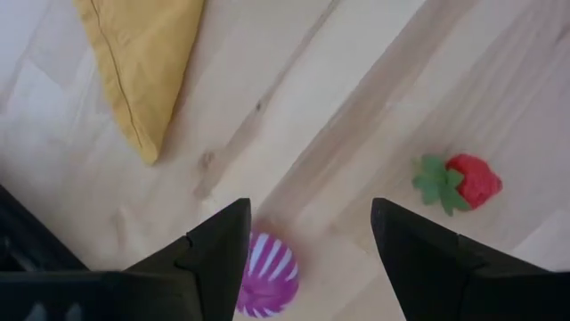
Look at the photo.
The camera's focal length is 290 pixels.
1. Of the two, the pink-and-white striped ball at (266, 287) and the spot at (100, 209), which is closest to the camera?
the pink-and-white striped ball at (266, 287)
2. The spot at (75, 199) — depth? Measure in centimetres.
24.8 cm
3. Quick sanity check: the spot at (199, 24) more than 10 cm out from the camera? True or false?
true
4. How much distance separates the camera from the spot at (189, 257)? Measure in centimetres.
6.3 cm
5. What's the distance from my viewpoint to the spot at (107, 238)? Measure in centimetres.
24.6 cm
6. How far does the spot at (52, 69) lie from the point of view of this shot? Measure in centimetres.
23.6 cm
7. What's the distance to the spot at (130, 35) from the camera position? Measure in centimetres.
20.7 cm
